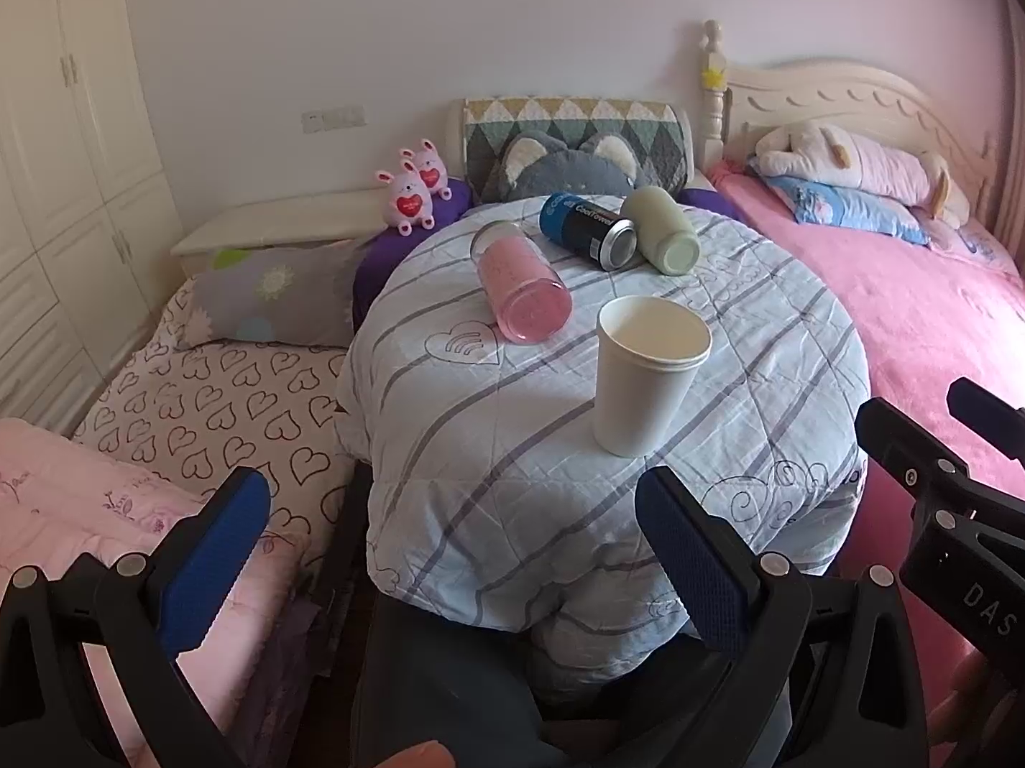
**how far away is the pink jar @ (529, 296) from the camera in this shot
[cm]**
36.2 cm

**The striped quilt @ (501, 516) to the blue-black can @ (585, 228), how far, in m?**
0.325 m

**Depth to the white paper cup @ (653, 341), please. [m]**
0.250 m

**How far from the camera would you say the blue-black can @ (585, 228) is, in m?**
0.469 m

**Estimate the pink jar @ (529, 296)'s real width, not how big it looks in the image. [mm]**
62 mm

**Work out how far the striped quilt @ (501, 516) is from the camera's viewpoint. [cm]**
30.1 cm

